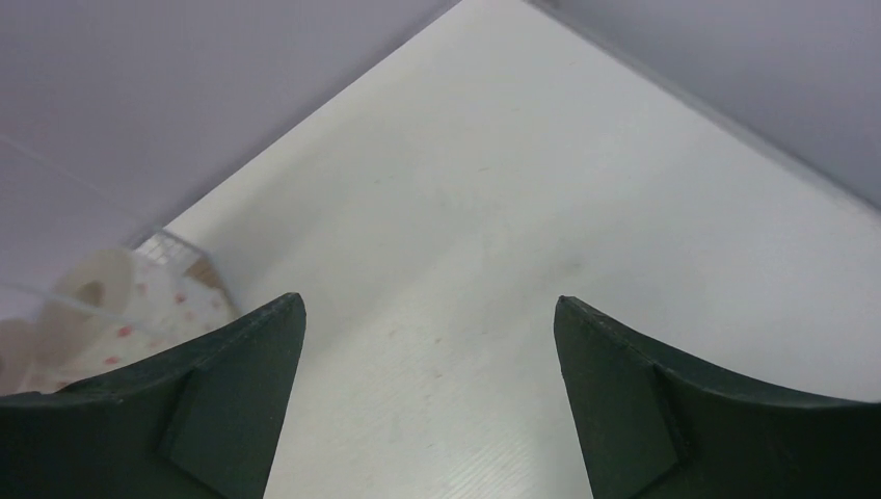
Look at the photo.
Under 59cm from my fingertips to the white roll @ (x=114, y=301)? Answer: yes
